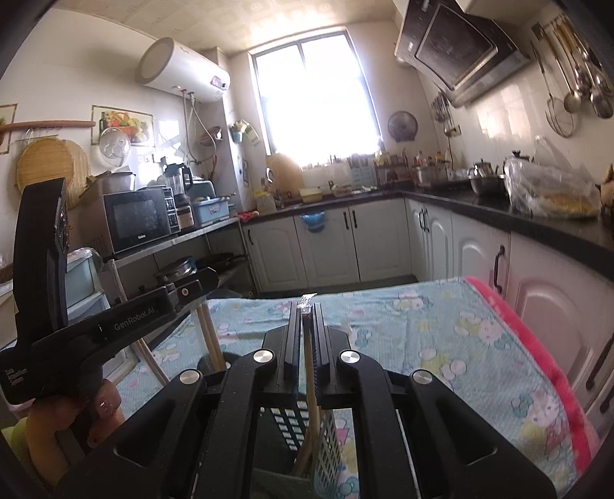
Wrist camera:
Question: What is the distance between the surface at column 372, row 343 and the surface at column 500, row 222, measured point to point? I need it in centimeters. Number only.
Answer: 40.3

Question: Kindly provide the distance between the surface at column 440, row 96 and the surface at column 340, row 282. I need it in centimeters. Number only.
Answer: 177.7

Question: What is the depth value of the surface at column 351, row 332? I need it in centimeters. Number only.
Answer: 42.8

